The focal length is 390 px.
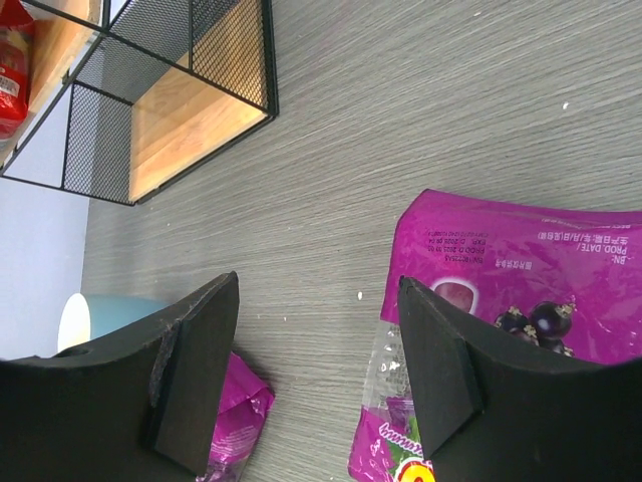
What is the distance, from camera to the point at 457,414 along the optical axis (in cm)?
8.5

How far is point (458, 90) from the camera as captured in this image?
0.844ft

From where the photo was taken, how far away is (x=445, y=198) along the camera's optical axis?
23.0 cm

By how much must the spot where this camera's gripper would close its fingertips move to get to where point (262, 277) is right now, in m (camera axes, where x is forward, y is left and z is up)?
(0.212, 0.052, -0.016)

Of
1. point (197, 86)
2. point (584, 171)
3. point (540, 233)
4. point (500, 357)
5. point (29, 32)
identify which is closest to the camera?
point (500, 357)

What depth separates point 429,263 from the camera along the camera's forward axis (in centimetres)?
20.3

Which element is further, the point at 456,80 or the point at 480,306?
the point at 456,80

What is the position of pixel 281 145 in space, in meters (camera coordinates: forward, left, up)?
(0.368, 0.038, 0.089)

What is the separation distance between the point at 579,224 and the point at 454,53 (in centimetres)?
15.7

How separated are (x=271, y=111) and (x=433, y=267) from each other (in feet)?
0.79

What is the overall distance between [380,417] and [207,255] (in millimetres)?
281

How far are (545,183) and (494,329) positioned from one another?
0.516ft

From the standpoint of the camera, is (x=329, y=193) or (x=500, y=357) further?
(x=329, y=193)

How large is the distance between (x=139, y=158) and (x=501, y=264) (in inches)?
19.80

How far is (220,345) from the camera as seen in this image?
0.12 metres

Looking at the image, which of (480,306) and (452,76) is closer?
(480,306)

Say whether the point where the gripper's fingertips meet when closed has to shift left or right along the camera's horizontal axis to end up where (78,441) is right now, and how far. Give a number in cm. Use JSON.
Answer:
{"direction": "left", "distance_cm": 3.4}

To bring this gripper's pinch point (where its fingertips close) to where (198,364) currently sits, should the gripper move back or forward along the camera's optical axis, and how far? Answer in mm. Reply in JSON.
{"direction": "back", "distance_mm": 45}

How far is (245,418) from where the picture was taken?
31.5cm

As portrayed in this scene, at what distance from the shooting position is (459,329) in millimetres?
92

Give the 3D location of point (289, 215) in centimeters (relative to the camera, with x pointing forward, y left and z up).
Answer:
(34.9, 2.9, 2.2)

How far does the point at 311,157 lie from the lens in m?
0.34

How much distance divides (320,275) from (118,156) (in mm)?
478

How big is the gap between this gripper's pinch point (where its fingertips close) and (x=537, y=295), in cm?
9.3

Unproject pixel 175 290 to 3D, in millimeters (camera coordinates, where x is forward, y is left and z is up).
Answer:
(460, 173, -59)

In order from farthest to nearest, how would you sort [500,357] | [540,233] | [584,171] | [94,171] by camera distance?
[94,171]
[584,171]
[540,233]
[500,357]

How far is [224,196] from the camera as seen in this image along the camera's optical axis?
16.47 inches
